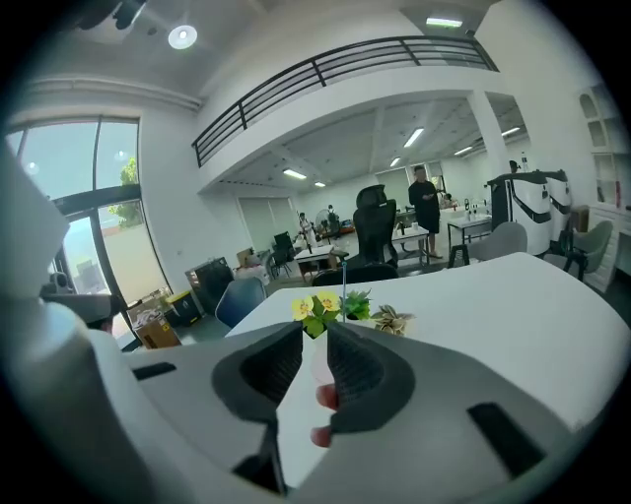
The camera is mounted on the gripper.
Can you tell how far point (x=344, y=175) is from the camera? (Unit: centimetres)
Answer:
487.0 centimetres
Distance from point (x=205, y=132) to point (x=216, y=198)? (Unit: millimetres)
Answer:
1534 millimetres
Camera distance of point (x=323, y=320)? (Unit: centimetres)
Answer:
27.5 centimetres
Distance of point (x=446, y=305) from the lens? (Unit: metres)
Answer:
0.311 metres
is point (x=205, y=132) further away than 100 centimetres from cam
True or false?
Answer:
true
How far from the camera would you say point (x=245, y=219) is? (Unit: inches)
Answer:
156.2 inches
